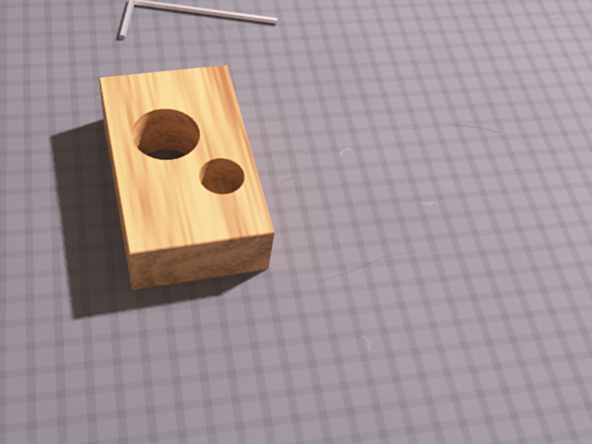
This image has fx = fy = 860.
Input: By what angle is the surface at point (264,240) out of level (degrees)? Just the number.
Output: 90
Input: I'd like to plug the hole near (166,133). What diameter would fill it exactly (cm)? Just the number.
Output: 3
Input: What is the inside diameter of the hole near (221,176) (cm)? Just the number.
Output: 2
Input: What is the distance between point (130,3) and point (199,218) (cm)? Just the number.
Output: 16
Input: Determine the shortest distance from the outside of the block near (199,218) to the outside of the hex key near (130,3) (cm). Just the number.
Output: 5
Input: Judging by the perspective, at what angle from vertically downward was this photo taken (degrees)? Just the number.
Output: 36
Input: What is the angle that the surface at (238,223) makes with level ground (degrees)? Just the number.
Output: 0
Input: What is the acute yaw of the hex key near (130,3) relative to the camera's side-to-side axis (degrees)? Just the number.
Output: 4
